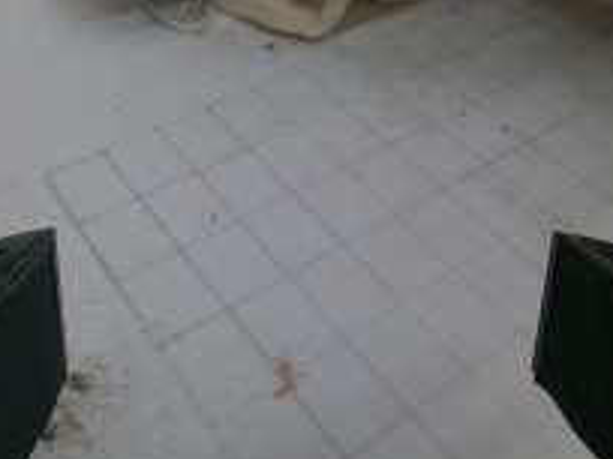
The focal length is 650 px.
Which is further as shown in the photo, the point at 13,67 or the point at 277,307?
the point at 13,67

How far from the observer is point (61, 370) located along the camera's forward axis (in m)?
0.097

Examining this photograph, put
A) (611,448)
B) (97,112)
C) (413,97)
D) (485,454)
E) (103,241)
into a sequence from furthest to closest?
(413,97), (97,112), (103,241), (485,454), (611,448)

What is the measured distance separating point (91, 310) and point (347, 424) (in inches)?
2.73

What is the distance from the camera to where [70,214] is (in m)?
0.182

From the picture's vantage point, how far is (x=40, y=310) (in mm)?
89

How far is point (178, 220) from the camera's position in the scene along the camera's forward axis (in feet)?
0.608

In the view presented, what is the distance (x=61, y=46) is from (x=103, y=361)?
0.449 feet

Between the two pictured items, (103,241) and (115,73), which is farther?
(115,73)

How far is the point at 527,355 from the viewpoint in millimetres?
168

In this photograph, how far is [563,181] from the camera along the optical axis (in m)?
0.211

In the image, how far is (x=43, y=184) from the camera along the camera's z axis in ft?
0.621

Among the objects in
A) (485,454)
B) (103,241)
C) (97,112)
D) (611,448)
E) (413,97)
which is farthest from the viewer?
(413,97)

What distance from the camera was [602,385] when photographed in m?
0.090

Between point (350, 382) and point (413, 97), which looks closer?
point (350, 382)

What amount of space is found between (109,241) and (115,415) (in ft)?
0.173

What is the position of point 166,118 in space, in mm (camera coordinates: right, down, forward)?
(-47, -37, 214)

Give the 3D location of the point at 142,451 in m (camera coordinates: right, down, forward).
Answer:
(-0.036, 0.049, 0.140)

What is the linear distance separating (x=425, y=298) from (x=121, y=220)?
0.087 meters

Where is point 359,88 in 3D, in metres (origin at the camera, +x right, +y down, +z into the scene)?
(0.018, -0.050, 0.234)

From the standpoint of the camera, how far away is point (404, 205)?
0.648 feet

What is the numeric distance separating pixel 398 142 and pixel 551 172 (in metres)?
0.048

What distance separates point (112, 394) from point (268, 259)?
0.183 feet
